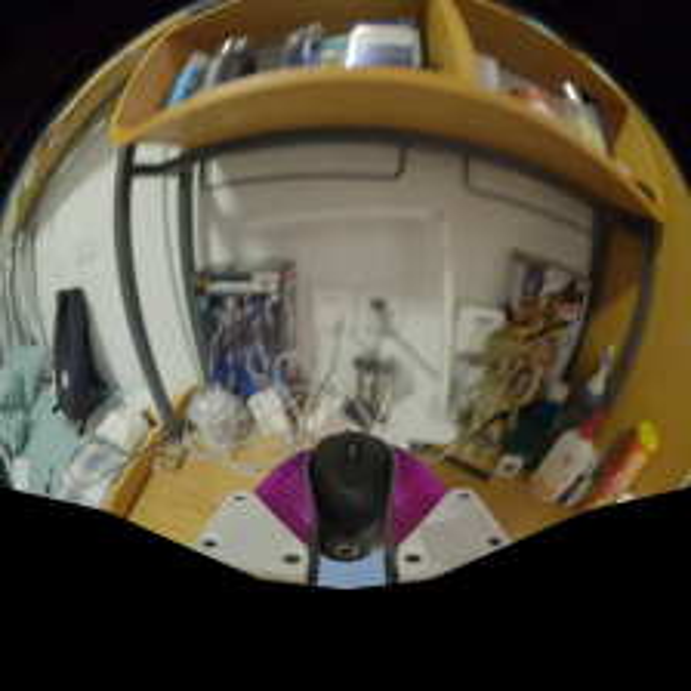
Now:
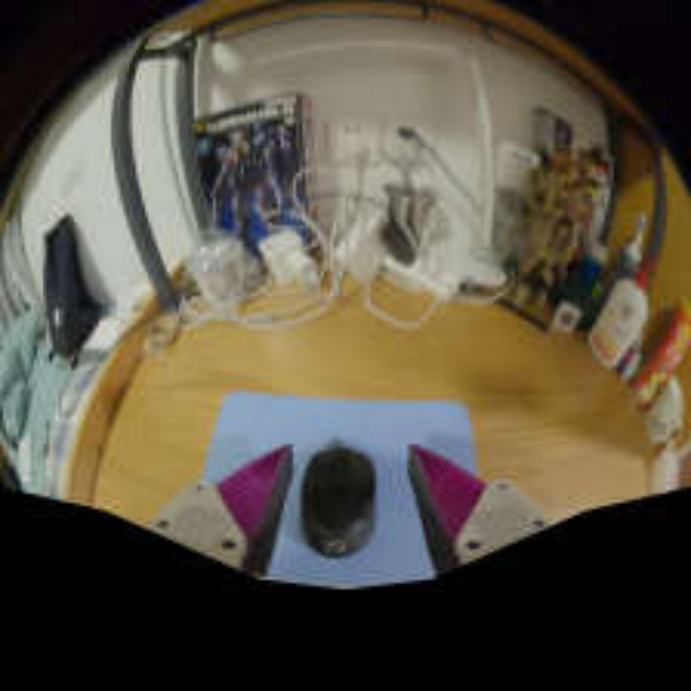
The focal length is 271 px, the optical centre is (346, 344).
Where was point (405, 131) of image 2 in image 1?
[377, 302]
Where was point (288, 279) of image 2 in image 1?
[271, 433]
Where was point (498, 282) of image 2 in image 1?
[448, 439]
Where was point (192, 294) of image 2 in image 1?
[194, 429]
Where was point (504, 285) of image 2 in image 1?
[454, 441]
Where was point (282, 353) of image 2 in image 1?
hidden
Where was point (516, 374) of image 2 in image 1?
hidden
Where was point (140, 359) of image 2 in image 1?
[150, 473]
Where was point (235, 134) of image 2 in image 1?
[229, 300]
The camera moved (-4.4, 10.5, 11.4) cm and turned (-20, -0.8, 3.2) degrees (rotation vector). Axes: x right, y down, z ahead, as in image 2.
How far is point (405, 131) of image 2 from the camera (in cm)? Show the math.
In image 1: (377, 302)
Lens distortion: too large to triangulate
Depth: about 33.3 cm
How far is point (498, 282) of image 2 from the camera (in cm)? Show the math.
In image 1: (448, 439)
Lens distortion: too large to triangulate
Depth: about 39.6 cm
